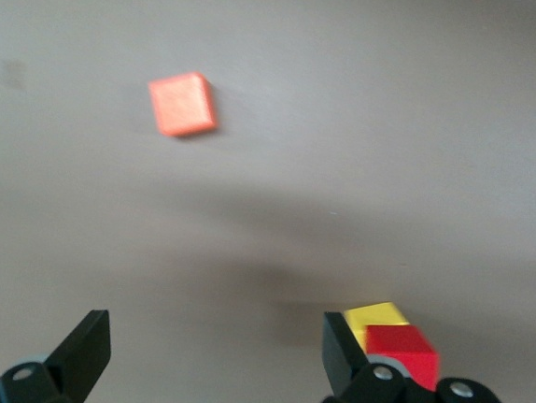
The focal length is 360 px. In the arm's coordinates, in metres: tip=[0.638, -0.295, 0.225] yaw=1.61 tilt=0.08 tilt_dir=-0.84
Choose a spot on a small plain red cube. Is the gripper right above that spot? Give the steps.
Small plain red cube: pixel (182, 98)
Going straight down, the gripper lands at: (244, 209)
Gap right in the picture ~ -0.052 m
Gap up in the picture ~ 0.116 m
Picture right, in the arm's axes = (cos(yaw), sin(yaw)) = (cos(1.61), sin(1.61)) = (-0.039, 0.999)
Picture up, in the arm's axes = (-sin(yaw), cos(yaw)) = (-0.999, -0.039)
Move = gap right * picture right + gap up * picture up = -0.052 * (-0.039, 0.999) + 0.116 * (-0.999, -0.039) = (-0.114, -0.056) m
New position = tip + move = (0.638, -0.295) + (-0.114, -0.056) = (0.524, -0.351) m
Length of the move = sqrt((-0.114)**2 + (-0.056)**2) = 0.127 m
Lined up (within 0.02 m)? 0.127 >= 0.02, so no
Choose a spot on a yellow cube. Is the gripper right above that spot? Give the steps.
Yellow cube: pixel (385, 313)
Going straight down, the gripper lands at: (244, 209)
Gap right in the picture ~ 0.148 m
Gap up in the picture ~ -0.109 m
Picture right, in the arm's axes = (cos(yaw), sin(yaw)) = (cos(1.61), sin(1.61)) = (-0.039, 0.999)
Picture up, in the arm's axes = (-sin(yaw), cos(yaw)) = (-0.999, -0.039)
Move = gap right * picture right + gap up * picture up = 0.148 * (-0.039, 0.999) + (-0.109) * (-0.999, -0.039) = (0.103, 0.152) m
New position = tip + move = (0.638, -0.295) + (0.103, 0.152) = (0.741, -0.143) m
Length of the move = sqrt(0.103**2 + 0.152**2) = 0.184 m
Lined up (within 0.02 m)? 0.184 >= 0.02, so no
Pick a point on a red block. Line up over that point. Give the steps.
Red block: pixel (402, 342)
Going straight down, the gripper lands at: (244, 209)
Gap right in the picture ~ 0.146 m
Gap up in the picture ~ -0.109 m
Picture right, in the arm's axes = (cos(yaw), sin(yaw)) = (cos(1.61), sin(1.61)) = (-0.039, 0.999)
Picture up, in the arm's axes = (-sin(yaw), cos(yaw)) = (-0.999, -0.039)
Move = gap right * picture right + gap up * picture up = 0.146 * (-0.039, 0.999) + (-0.109) * (-0.999, -0.039) = (0.103, 0.150) m
New position = tip + move = (0.638, -0.295) + (0.103, 0.150) = (0.741, -0.145) m
Length of the move = sqrt(0.103**2 + 0.150**2) = 0.182 m
Lined up before the move (within 0.02 m)? 0.182 >= 0.02, so no
